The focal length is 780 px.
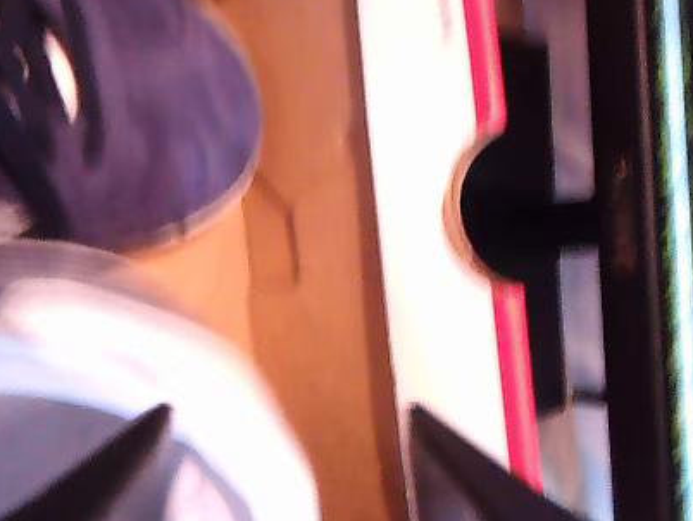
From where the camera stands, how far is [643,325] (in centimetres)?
23.6

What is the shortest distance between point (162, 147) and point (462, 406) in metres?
0.10

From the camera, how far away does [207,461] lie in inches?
6.25

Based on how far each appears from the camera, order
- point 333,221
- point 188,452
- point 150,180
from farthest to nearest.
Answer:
point 333,221 → point 150,180 → point 188,452

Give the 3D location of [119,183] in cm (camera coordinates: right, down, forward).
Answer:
(-5.5, -1.9, 18.7)

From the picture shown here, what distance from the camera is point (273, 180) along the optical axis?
0.868 ft

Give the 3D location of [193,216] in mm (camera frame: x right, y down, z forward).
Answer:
(-43, -12, 218)

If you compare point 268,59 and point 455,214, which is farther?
point 268,59

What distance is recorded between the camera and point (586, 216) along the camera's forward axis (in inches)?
9.68

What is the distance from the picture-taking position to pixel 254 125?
0.23 meters

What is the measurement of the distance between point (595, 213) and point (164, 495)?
0.17m

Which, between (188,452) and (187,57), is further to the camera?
(187,57)

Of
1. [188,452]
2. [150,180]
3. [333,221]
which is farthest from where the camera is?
[333,221]

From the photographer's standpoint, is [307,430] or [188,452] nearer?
[188,452]

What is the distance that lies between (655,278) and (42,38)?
0.18 meters

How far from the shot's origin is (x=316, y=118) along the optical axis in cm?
24.5

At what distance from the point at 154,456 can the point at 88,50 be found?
0.11 meters

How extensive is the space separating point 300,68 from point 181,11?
0.05 meters

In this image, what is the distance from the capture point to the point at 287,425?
0.27 meters

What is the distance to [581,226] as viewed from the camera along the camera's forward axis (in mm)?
247

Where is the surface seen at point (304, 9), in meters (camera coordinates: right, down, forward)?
(-0.013, -0.078, 0.243)

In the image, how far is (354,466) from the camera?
0.25 m

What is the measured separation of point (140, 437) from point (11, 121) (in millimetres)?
82
